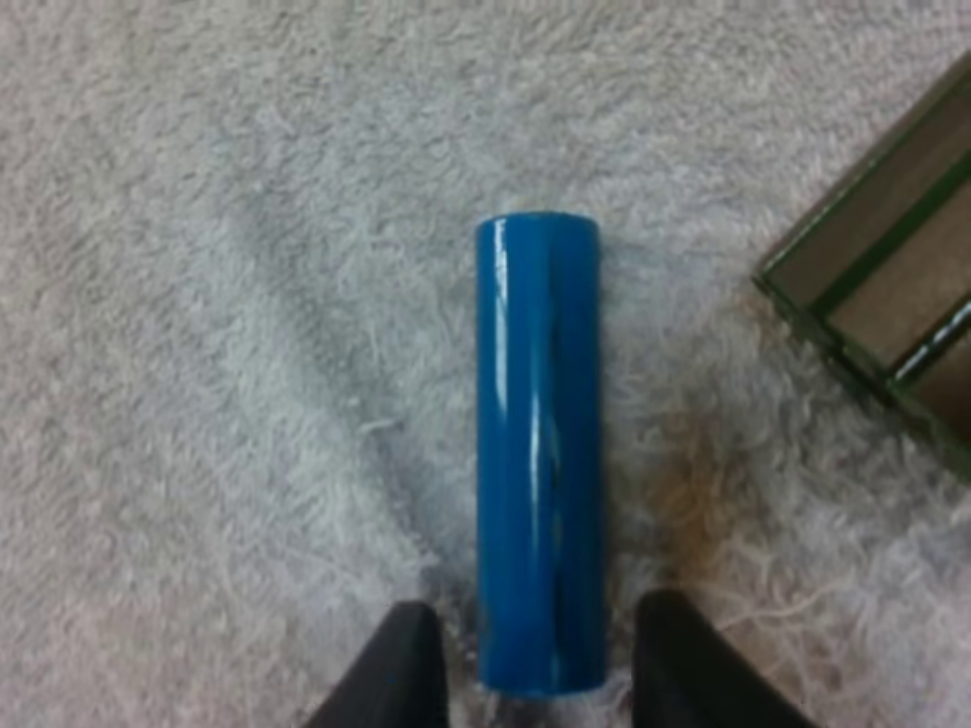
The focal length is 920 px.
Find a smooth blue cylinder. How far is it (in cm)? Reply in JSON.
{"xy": [537, 261], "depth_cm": 12.7}
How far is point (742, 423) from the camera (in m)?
0.13
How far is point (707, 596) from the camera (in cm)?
12.9
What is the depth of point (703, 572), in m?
0.13
